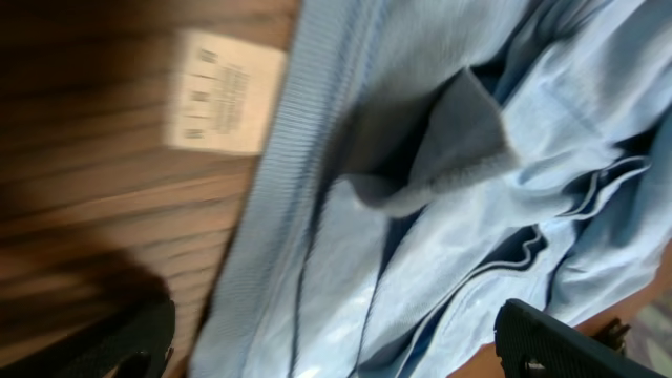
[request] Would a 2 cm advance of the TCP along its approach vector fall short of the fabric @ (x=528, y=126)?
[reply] yes
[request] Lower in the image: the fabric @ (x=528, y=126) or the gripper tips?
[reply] the gripper tips
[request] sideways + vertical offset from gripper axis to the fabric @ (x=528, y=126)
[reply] 6.5 cm right, then 4.1 cm up
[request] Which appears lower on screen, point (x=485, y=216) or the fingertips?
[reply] the fingertips
